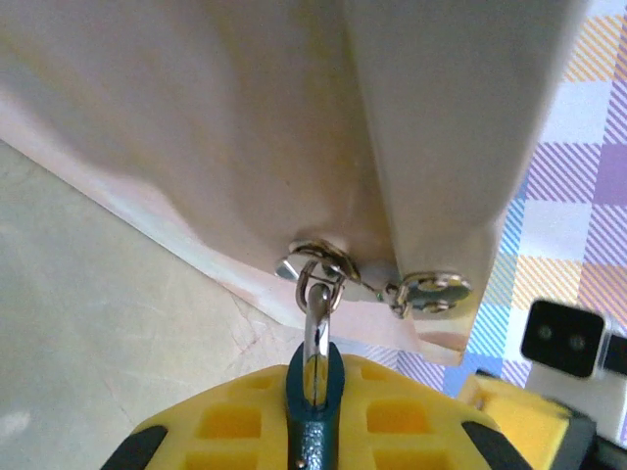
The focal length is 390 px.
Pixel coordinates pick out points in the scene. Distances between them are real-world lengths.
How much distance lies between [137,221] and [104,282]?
0.056ft

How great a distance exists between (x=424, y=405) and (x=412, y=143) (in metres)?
0.047

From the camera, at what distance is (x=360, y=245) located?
0.237 feet

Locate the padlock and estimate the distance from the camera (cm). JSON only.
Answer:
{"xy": [314, 407], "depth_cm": 6.6}

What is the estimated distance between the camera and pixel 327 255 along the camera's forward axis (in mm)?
74

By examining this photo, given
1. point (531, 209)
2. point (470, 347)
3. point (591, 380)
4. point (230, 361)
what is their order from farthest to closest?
1. point (470, 347)
2. point (531, 209)
3. point (591, 380)
4. point (230, 361)

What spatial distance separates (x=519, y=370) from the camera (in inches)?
24.54

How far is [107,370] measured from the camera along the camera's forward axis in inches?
3.86

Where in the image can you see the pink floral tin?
(294, 128)

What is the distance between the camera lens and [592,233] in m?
0.569

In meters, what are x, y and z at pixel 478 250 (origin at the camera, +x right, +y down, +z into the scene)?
(0.028, 0.002, 0.062)

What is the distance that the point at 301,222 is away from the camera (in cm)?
7.2

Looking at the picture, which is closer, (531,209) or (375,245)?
(375,245)

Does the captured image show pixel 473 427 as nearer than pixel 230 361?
Yes

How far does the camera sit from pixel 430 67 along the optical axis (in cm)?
3.7

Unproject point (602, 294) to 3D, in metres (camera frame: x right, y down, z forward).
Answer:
(0.442, 0.087, 0.570)

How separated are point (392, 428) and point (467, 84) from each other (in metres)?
0.058

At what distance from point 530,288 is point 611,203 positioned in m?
0.167

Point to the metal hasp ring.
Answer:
(318, 266)

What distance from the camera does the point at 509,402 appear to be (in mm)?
172
